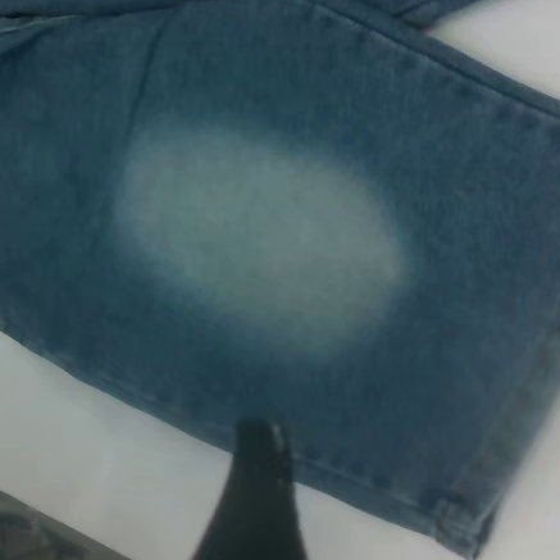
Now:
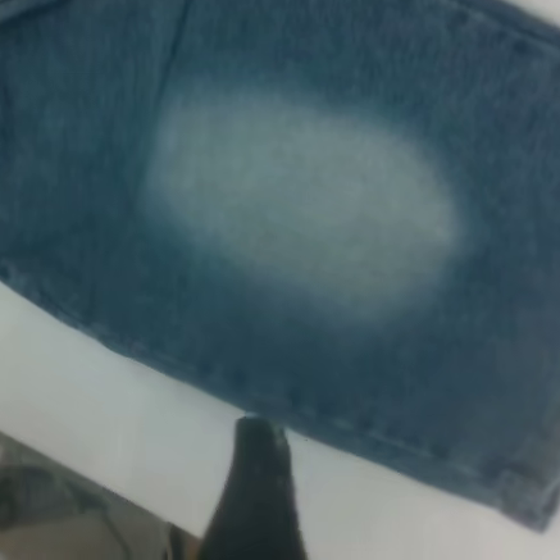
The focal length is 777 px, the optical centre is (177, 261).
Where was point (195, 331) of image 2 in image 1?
[152, 360]
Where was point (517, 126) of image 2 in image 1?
[458, 168]
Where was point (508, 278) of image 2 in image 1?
[448, 314]
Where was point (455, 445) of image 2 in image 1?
[397, 476]
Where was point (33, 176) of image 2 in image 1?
[4, 206]
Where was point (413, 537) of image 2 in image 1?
out of view
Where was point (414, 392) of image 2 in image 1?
[359, 424]
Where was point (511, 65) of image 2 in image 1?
[454, 110]
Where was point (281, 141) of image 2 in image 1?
[239, 177]
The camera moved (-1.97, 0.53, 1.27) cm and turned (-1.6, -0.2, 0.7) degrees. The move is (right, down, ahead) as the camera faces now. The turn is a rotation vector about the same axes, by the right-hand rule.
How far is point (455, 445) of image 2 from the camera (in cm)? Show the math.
Match in image 1: (397, 476)
Lens distortion: small
With the camera's turn undone = (397, 476) rotated by (1.6, 0.2, -0.7) degrees = (401, 450)
Disparity in x = 401 - 455 = -54 px
Pixels from centre = 401 - 177 = 224 px
Depth = (focal length * move right - pixels from centre * move ahead) / disparity = (777 * (-1.97) - 224 * 1.27) / (-54) = (-1530.69 - 284.48) / (-54) = -1815.17 / (-54) = 33.6 cm
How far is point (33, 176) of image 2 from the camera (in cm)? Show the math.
Match in image 1: (4, 206)
Lens distortion: small
With the camera's turn undone = (4, 206) rotated by (1.6, 0.2, -0.7) degrees = (6, 186)
Disparity in x = 6 - 33 = -27 px
Pixels from centre = 6 - 177 = -171 px
Depth = (focal length * move right - pixels from centre * move ahead) / disparity = (777 * (-1.97) - (-171) * 1.27) / (-27) = (-1530.69 - (-217.17)) / (-27) = -1313.52 / (-27) = 48.6 cm
